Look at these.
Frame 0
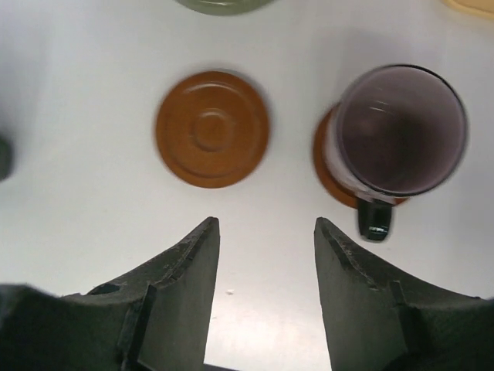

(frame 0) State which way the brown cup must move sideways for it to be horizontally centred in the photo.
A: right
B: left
B
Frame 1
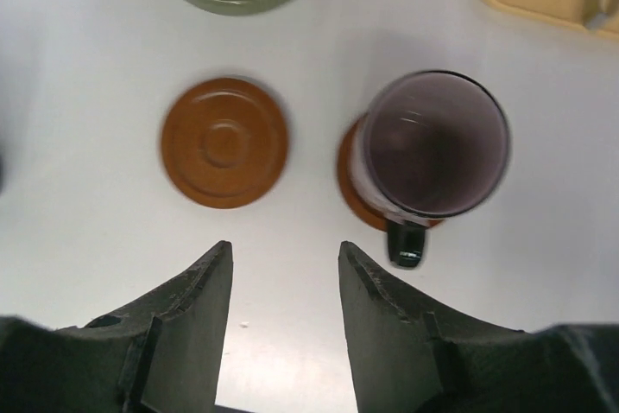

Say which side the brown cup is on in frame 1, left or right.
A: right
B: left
A
